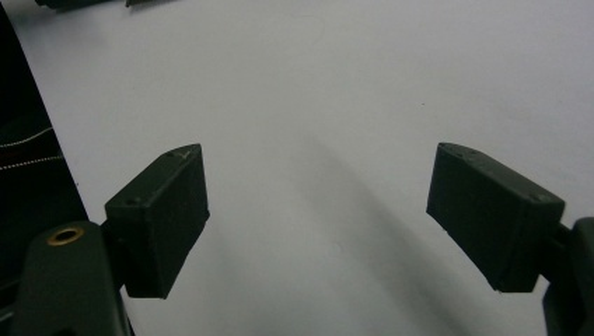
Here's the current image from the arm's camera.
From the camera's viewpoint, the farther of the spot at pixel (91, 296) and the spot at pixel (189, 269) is the spot at pixel (189, 269).
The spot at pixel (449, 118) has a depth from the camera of 151 millimeters.
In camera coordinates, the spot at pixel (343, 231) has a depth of 139 millimeters.
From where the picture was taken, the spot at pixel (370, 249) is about 132 millimeters away.
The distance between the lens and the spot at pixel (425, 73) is 167 millimeters.
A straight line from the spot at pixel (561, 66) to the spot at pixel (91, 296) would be 204 millimeters long.
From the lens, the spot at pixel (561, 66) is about 148 millimeters away.
